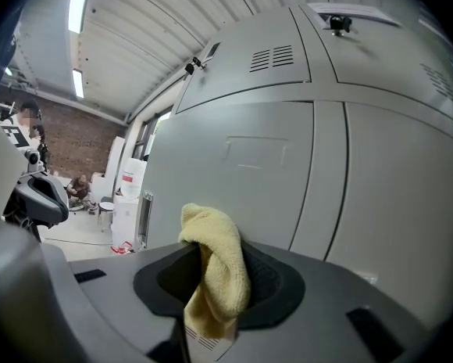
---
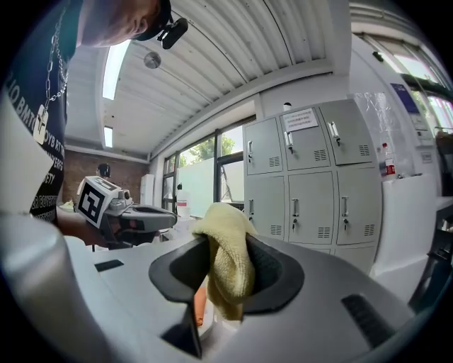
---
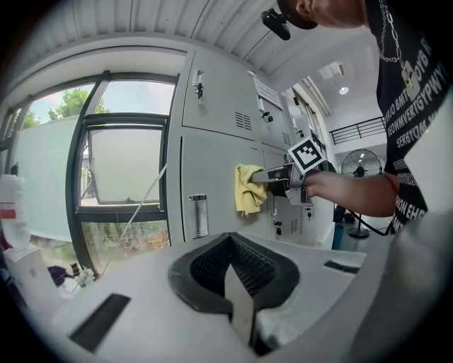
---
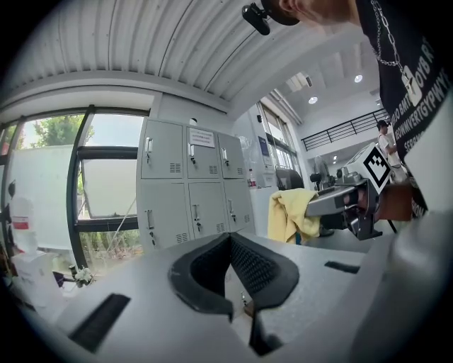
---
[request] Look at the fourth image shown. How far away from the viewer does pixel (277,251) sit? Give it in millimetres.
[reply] 61 millimetres.
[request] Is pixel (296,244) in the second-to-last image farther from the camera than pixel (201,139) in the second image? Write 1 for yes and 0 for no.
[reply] 0
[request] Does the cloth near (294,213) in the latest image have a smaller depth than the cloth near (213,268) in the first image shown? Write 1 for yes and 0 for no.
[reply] 0
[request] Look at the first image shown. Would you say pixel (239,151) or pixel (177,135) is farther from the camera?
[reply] Pixel (177,135).
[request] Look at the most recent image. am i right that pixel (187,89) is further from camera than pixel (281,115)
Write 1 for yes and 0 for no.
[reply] 0
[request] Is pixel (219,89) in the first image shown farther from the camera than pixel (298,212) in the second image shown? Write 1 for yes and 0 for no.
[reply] 0
